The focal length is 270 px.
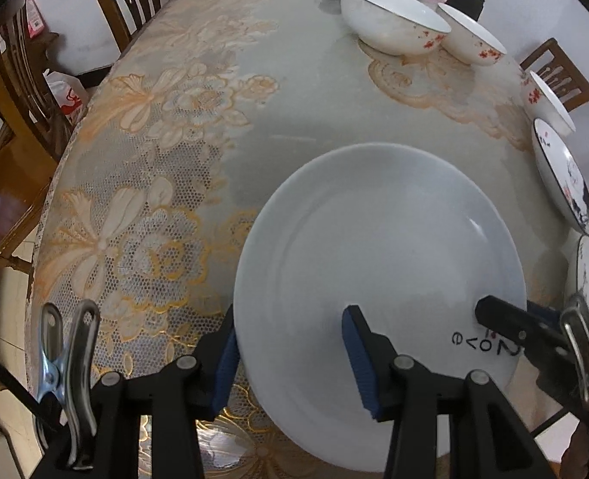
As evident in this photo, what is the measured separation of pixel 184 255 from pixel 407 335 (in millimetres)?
133

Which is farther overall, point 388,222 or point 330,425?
point 388,222

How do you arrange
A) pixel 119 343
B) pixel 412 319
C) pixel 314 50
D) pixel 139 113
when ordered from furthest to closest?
1. pixel 314 50
2. pixel 139 113
3. pixel 412 319
4. pixel 119 343

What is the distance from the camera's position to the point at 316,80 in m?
0.192

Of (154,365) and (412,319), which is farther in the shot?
(412,319)

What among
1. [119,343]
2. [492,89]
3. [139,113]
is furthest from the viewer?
[492,89]

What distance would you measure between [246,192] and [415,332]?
0.129m

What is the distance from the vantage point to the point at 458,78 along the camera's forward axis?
247 mm

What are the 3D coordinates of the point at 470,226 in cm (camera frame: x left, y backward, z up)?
(-11.9, -15.0, 0.9)

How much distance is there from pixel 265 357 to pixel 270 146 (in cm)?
12.6

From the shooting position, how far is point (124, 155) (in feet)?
0.484

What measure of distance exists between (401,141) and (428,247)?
0.287ft

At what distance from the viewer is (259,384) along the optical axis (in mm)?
95

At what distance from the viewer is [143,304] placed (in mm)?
123

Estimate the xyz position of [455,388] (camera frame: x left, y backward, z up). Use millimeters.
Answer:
(-53, -64, -48)

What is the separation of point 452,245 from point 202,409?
0.166m

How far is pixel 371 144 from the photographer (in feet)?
0.455

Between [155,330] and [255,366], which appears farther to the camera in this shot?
[155,330]

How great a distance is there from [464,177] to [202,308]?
0.576ft

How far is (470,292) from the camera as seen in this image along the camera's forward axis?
144mm

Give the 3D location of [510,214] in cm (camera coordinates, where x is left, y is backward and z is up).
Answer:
(-20.1, -18.4, 2.4)

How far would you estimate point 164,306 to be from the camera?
124mm

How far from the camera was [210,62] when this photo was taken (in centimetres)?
18.6
